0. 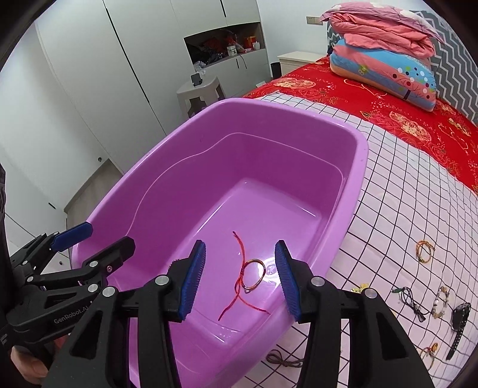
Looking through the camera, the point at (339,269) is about 27 cm away.
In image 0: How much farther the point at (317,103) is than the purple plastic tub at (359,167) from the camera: 42 cm.
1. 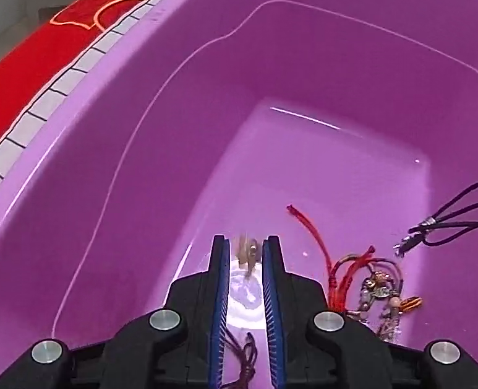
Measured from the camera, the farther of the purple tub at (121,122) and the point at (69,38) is the point at (69,38).
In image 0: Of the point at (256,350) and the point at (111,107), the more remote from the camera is the point at (111,107).
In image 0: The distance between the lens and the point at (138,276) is 27 cm.
